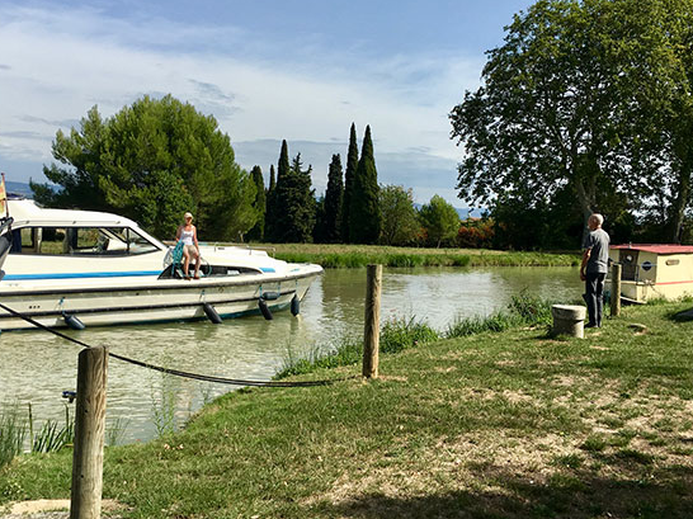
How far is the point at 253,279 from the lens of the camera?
53.6 ft

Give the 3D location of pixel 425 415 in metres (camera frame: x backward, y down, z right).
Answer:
(-6.20, 1.56, 0.79)

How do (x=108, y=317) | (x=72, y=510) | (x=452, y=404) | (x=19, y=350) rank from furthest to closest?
(x=108, y=317) → (x=19, y=350) → (x=452, y=404) → (x=72, y=510)

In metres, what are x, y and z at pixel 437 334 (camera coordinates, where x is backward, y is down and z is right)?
(-12.36, 1.50, 1.81)

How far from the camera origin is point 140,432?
7.26 metres

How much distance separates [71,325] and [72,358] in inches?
117

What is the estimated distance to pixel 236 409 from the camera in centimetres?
725

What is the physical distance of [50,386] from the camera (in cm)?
950

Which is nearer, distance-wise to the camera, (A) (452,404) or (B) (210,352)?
(A) (452,404)

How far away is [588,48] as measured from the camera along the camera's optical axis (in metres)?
36.3

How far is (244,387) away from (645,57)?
114ft

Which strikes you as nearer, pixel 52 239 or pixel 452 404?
pixel 452 404

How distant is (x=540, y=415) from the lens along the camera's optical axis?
616 cm

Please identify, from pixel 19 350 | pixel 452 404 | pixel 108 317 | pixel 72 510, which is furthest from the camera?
pixel 108 317

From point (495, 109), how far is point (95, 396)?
3920 centimetres

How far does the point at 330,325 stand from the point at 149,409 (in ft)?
25.4

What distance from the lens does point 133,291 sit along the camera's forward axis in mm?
14887

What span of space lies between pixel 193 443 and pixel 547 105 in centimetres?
3720

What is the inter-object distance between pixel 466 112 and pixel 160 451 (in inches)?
1538

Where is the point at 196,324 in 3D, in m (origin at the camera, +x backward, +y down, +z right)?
(-15.56, 1.64, -3.81)

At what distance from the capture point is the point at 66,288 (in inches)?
560

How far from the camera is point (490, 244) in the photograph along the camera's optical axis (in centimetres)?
5411

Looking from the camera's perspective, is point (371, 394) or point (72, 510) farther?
point (371, 394)
